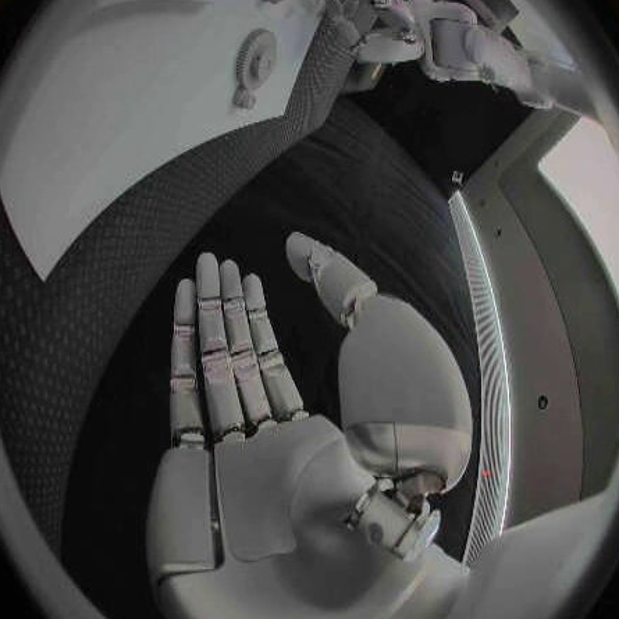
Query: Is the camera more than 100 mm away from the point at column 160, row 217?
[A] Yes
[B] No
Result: A
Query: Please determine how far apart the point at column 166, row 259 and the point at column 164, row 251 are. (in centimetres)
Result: 1.4 cm
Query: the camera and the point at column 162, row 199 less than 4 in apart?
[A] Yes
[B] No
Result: B
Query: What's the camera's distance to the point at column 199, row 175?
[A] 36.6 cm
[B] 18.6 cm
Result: B
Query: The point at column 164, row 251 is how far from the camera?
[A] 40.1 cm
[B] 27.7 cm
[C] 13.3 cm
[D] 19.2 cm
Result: D
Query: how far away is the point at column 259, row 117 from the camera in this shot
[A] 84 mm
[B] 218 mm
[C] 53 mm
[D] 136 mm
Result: B
